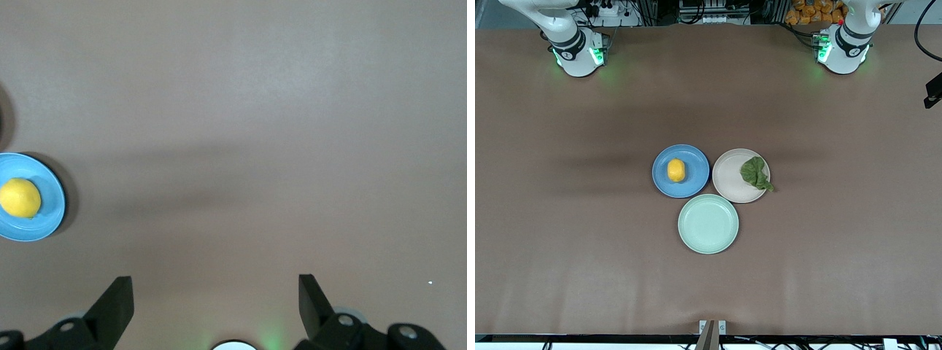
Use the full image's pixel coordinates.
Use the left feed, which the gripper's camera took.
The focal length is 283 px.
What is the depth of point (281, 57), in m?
0.542
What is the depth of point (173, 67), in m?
0.551
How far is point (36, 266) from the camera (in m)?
0.662
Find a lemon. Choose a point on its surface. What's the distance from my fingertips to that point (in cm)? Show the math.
Where the fingertips would meet: at (216, 278), depth: about 16.4 cm
Lemon: at (19, 198), depth: about 56.4 cm
Forward = object depth - fingertip depth = 56.4 - 16.4 = 40.0 cm
Right of the fingertips: about -42.4 cm
Down from the fingertips: about -1.6 cm
Straight-line distance = sqrt(forward^2 + right^2 + down^2) = sqrt(40.0^2 + (-42.4)^2 + (-1.6)^2) = 58.3 cm
